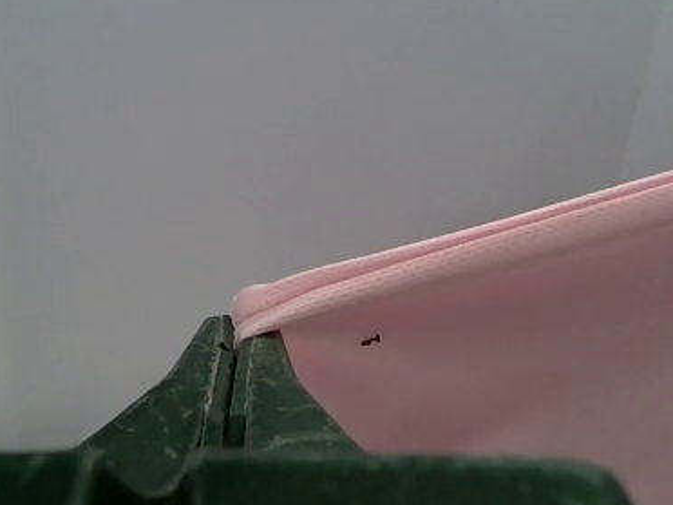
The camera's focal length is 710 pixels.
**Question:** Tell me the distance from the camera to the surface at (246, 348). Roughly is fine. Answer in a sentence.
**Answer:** The surface at (246, 348) sits about 125 millimetres away.

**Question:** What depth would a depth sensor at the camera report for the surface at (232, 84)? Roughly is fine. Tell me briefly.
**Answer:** Around 709 millimetres.

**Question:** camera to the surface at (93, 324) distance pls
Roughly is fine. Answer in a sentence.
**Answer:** The depth is 731 millimetres.

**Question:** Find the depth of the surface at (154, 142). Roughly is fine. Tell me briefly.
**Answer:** Close to 690 millimetres.

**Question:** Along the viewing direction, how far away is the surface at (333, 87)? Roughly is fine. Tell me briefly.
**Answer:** Estimated at 768 millimetres.

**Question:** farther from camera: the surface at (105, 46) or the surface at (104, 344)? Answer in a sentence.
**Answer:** The farther one is the surface at (104, 344).

